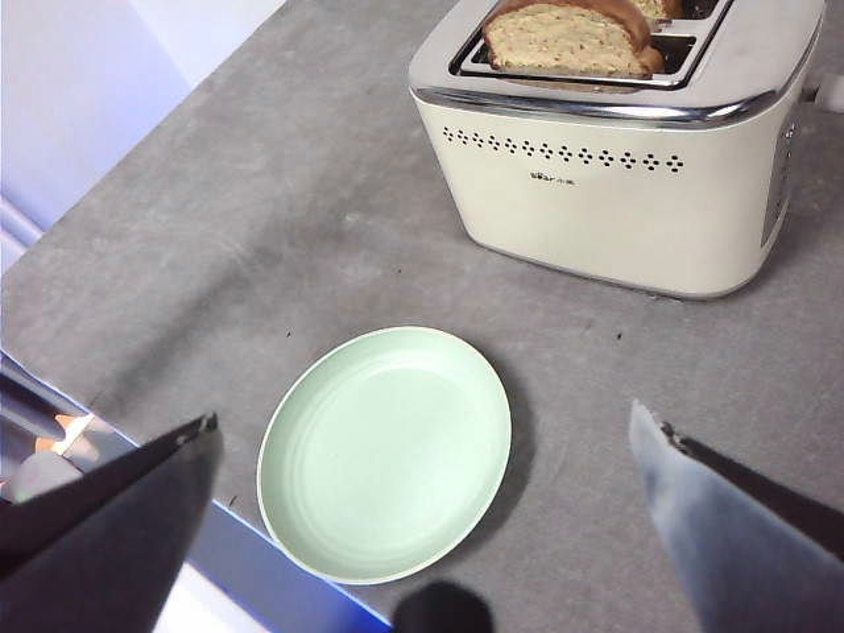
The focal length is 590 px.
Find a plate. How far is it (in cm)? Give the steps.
Location: (385, 449)
Endpoints: (286, 552), (482, 357)
Size in the image = √((482 - 286)² + (552 - 357)²) = 276 px
Physical size ≈ 19.4 cm
Depth = focal length × physical size / size in the image = 590 × 19.4 / 276 = 41.5 cm
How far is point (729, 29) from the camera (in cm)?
34.0
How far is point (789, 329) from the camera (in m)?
0.418
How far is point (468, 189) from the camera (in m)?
0.467
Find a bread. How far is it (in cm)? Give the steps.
Location: (599, 38)
Endpoints: (484, 38), (649, 38)
Size in the image = 649 - 484 = 165 px
Physical size ≈ 10.1 cm
Depth = focal length × physical size / size in the image = 590 × 10.1 / 165 = 36.1 cm
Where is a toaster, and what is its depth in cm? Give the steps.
Location: (646, 183)
Endpoints: (434, 149), (790, 149)
Size in the image = 790 - 434 = 356 px
Physical size ≈ 23.2 cm
Depth = focal length × physical size / size in the image = 590 × 23.2 / 356 = 38.4 cm
